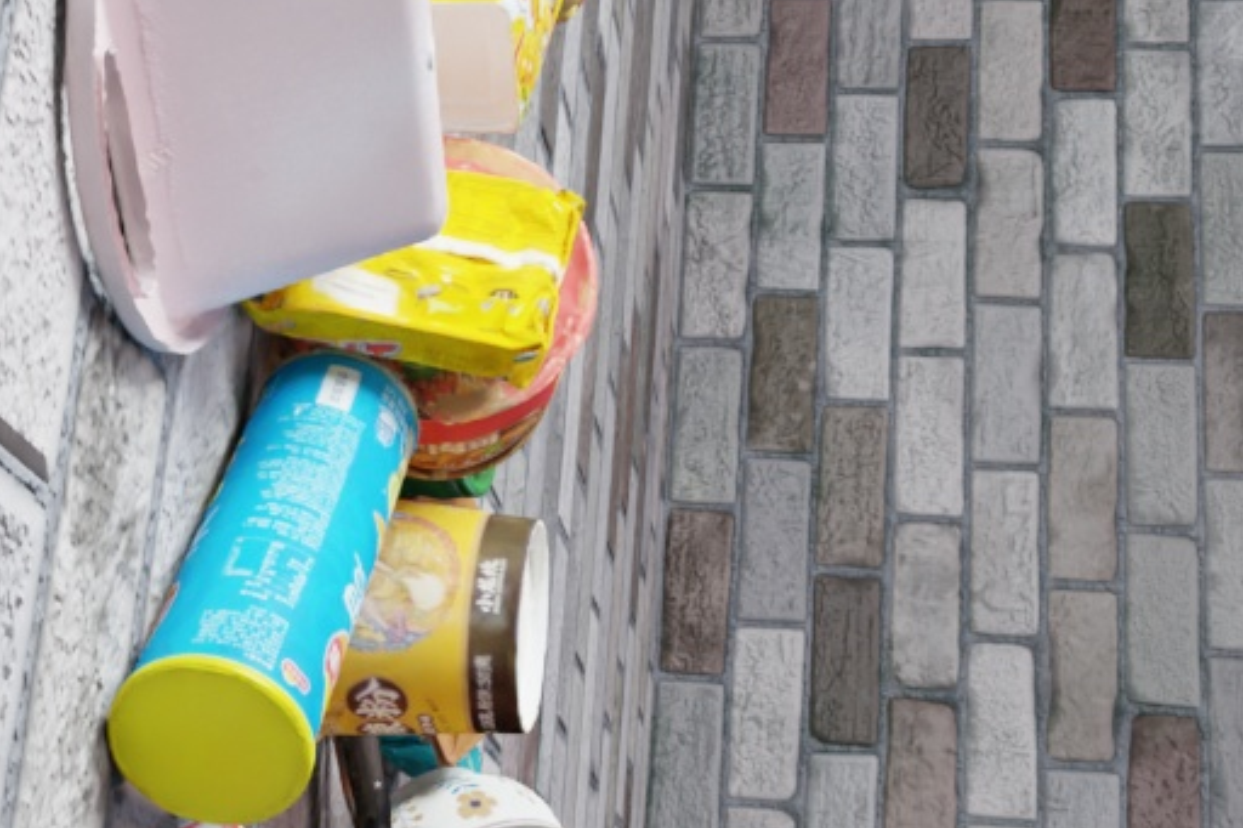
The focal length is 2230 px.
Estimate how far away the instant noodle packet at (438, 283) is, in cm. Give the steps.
Opposite edges: (246, 304), (538, 361)
Physical size ≈ 12.3 cm
Apparent size = √((538 - 246)² + (361 - 304)²) = 298 px
Depth = focal length · physical size / apparent size = 2230 · 12.3 / 298 = 92.0 cm
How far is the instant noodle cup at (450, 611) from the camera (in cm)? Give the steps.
Opposite edges: (445, 502), (445, 756)
Physical size ≈ 11.1 cm
Apparent size = 756 - 502 = 254 px
Depth = focal length · physical size / apparent size = 2230 · 11.1 / 254 = 97.5 cm
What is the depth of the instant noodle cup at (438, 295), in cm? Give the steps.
Opposite edges: (308, 346), (510, 150)
Physical size ≈ 12.6 cm
Apparent size = √((510 - 308)² + (346 - 150)²) = 281 px
Depth = focal length · physical size / apparent size = 2230 · 12.6 / 281 = 100.0 cm
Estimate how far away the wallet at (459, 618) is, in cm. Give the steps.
Opposite edges: (443, 501), (443, 760)
Physical size ≈ 13.4 cm
Apparent size = 760 - 501 = 259 px
Depth = focal length · physical size / apparent size = 2230 · 13.4 / 259 = 115.4 cm
